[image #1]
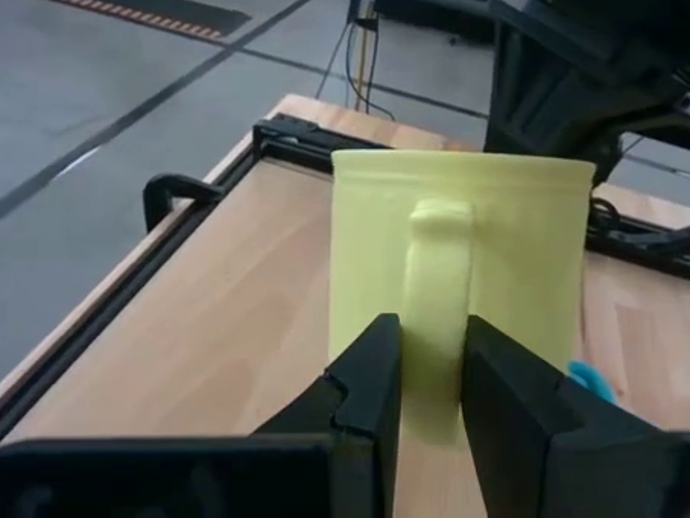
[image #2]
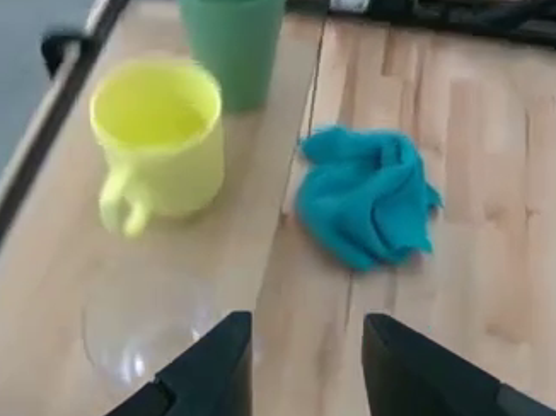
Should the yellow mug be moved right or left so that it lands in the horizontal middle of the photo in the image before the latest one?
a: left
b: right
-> a
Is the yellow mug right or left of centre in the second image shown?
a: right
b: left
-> b
